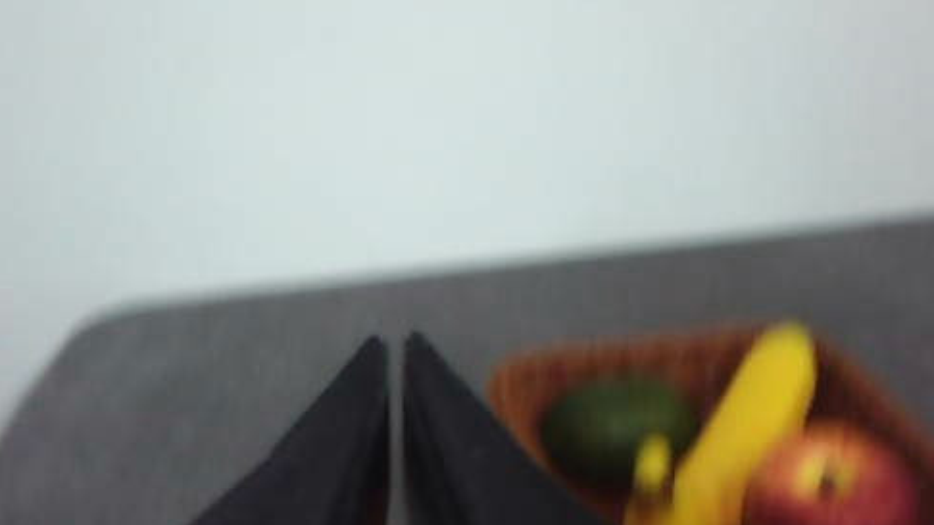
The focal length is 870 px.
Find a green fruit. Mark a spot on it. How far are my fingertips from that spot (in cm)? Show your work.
Where the fingertips would meet: pixel (403, 361), depth ≈ 12.3 cm
Green fruit: pixel (598, 424), depth ≈ 45.3 cm
Ahead = object depth − fingertip depth = 45.3 − 12.3 = 33.0 cm
Right of the fingertips ≈ 10.3 cm
Down from the fingertips ≈ 11.2 cm
Distance = √(ahead² + right² + down²) = √(33.0² + 10.3² + 11.2²) = 36.3 cm
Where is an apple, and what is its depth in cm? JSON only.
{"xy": [833, 514], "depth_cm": 35.0}
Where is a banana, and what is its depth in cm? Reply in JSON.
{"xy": [683, 514], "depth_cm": 36.5}
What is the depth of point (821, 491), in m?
0.36
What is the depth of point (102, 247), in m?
0.75
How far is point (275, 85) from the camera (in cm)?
72.0
